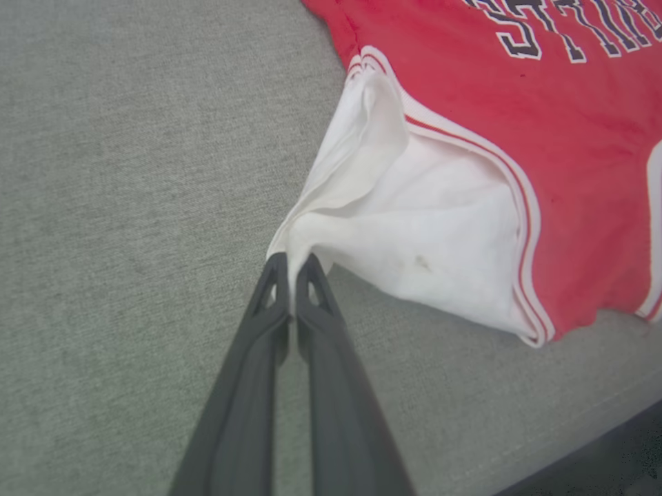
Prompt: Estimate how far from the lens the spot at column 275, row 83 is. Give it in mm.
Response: Somewhere near 172 millimetres.

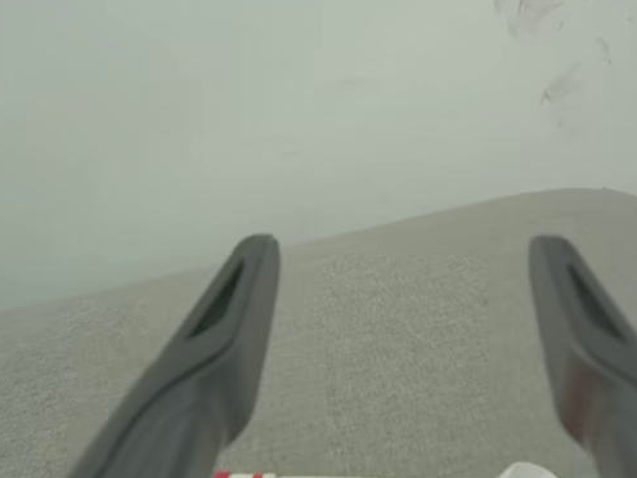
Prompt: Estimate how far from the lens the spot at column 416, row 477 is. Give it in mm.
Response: Somewhere near 258 millimetres.

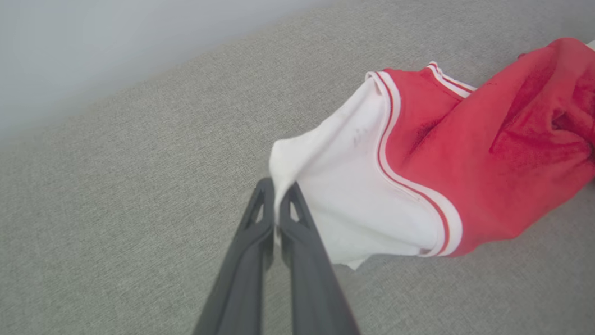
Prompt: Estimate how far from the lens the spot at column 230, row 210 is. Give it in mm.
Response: Somewhere near 221 millimetres.

